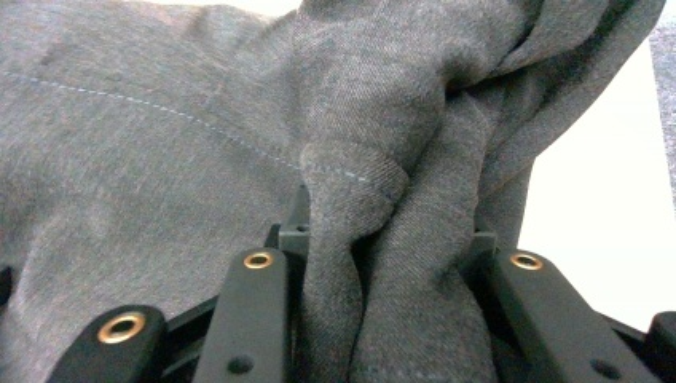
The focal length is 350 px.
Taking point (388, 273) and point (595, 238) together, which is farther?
point (595, 238)

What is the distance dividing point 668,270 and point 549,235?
34 mm

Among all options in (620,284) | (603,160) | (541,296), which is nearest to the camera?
(541,296)

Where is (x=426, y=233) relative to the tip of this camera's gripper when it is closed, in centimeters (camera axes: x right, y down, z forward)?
(0.9, 0.2, -4.3)

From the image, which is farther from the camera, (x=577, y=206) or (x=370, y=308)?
(x=577, y=206)

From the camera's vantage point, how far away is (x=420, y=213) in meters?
0.071

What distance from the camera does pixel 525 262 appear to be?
73 millimetres

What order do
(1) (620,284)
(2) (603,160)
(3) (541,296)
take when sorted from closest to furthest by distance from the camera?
(3) (541,296) → (1) (620,284) → (2) (603,160)

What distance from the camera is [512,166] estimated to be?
0.094 meters

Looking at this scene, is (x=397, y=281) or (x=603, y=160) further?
(x=603, y=160)

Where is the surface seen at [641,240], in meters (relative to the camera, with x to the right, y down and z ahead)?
(0.098, 0.016, 0.111)

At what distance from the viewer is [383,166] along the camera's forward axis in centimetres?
7.0

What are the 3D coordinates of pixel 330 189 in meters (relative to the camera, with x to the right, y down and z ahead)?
(-0.001, 0.000, 0.069)

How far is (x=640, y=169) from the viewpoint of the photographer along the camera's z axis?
0.123 metres

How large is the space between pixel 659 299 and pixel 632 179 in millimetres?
42

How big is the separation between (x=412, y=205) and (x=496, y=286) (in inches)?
0.91

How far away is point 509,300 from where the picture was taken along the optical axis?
0.209ft

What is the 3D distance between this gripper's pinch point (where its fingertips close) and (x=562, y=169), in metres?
0.078

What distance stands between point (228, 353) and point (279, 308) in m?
0.011

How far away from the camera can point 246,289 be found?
64mm

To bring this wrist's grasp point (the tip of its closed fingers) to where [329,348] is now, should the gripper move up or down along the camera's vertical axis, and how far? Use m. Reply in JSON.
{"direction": "down", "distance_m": 0.023}

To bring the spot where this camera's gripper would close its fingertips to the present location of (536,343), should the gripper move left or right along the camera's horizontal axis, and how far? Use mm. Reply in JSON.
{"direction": "right", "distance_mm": 22}

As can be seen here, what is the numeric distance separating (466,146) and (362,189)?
0.028 m

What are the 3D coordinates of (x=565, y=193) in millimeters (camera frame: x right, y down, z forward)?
(82, 1, 124)

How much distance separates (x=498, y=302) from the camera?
70 millimetres

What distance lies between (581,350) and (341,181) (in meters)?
0.047

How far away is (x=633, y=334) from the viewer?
62 millimetres
